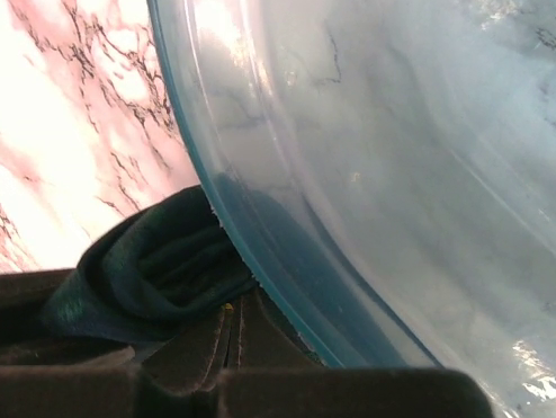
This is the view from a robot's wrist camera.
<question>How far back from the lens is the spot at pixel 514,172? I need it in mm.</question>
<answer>121 mm</answer>
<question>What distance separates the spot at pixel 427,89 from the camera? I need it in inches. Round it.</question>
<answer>5 in</answer>
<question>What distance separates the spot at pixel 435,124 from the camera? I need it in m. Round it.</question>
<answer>0.13 m</answer>
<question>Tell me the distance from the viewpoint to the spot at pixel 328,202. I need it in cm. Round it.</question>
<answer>14 cm</answer>
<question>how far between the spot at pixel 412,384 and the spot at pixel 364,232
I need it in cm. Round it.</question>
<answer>11 cm</answer>
